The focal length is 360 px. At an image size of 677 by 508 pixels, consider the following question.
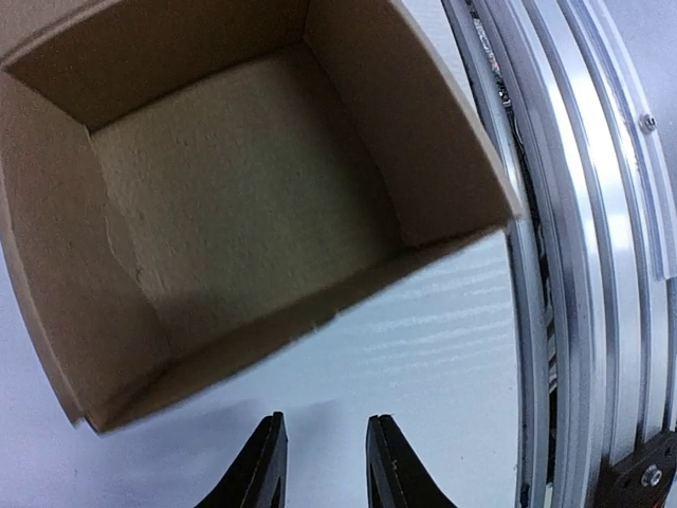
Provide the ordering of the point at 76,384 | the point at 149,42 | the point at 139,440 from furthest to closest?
the point at 139,440
the point at 149,42
the point at 76,384

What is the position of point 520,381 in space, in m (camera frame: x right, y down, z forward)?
(0.085, 0.059, 0.137)

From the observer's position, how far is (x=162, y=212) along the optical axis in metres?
0.125

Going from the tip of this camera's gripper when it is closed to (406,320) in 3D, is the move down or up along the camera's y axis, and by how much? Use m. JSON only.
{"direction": "up", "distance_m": 0.025}

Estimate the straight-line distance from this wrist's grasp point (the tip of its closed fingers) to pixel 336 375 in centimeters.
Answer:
3.6

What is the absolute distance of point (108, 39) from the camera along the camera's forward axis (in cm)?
8.0

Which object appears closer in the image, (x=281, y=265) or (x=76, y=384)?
(x=76, y=384)

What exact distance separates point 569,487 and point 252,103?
24.1 centimetres

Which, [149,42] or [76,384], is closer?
[76,384]

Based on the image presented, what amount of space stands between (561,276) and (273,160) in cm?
13.2

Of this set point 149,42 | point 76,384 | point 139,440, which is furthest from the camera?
point 139,440

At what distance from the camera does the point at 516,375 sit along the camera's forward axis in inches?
5.38

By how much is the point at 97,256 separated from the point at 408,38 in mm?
110

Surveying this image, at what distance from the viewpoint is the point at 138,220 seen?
124 millimetres

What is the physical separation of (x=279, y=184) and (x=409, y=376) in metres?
0.088

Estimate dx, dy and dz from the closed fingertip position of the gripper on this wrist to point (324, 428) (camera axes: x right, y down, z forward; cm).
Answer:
(-0.1, 1.6, 3.4)

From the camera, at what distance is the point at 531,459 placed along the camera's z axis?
134 millimetres

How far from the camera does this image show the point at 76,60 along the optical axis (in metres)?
0.080

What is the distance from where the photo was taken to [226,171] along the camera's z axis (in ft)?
0.422

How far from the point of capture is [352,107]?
129 mm

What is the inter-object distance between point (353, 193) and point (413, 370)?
72mm

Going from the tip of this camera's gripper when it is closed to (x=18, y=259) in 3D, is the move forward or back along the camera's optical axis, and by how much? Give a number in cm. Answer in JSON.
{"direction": "back", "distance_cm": 3.2}

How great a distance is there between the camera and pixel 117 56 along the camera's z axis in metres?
0.090

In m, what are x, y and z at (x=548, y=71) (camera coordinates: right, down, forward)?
(0.107, -0.085, 0.138)

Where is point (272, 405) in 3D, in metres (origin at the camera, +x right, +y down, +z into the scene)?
(-0.021, 0.059, 0.125)

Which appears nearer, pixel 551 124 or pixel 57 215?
pixel 57 215

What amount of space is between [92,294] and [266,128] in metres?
0.085
